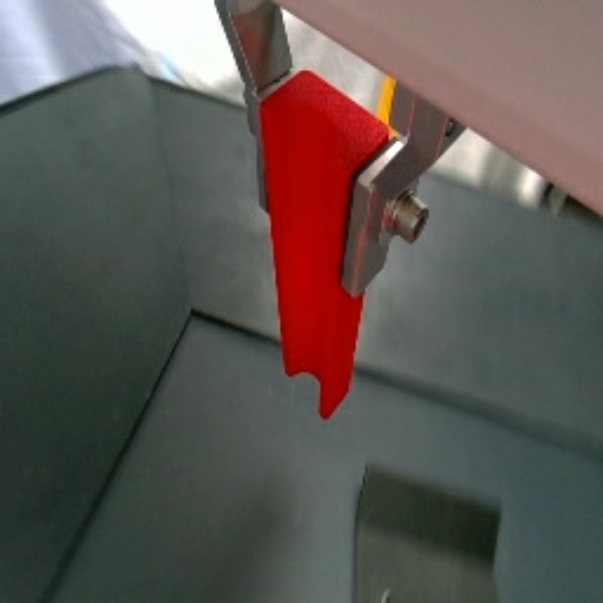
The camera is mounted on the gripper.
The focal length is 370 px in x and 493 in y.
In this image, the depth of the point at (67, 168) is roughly 32.6 cm.
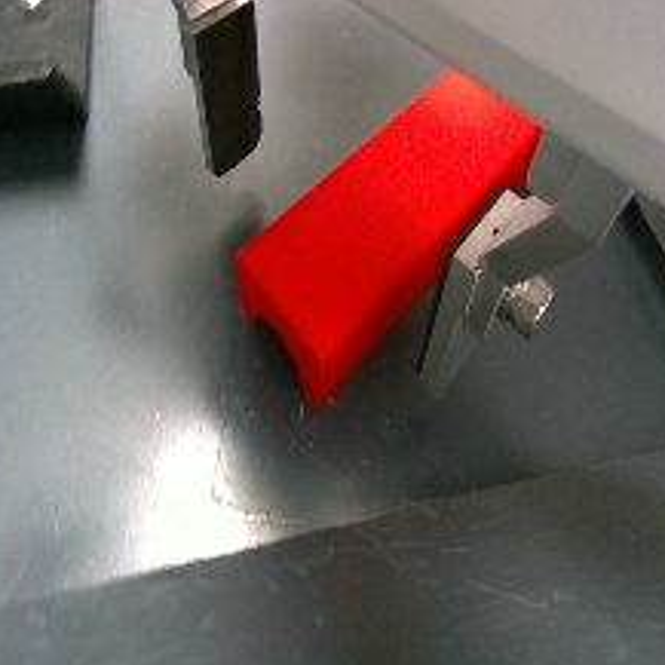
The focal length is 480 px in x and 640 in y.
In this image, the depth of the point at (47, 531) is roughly 12.8 cm.
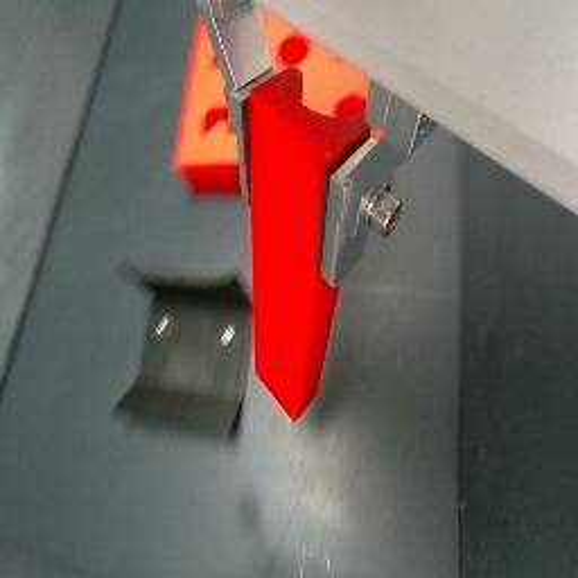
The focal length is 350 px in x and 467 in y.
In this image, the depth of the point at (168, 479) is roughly 35.2 cm.
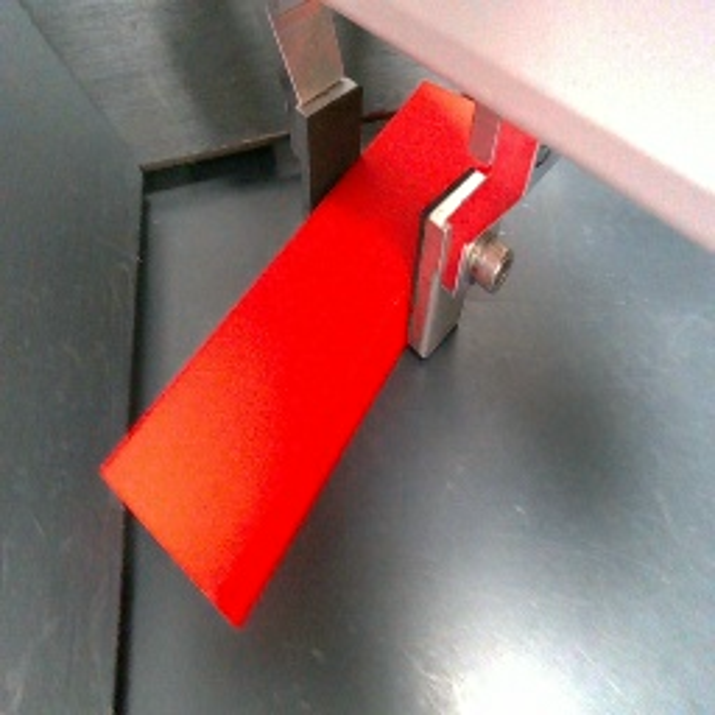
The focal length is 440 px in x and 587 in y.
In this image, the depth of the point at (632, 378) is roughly 13.4 cm.
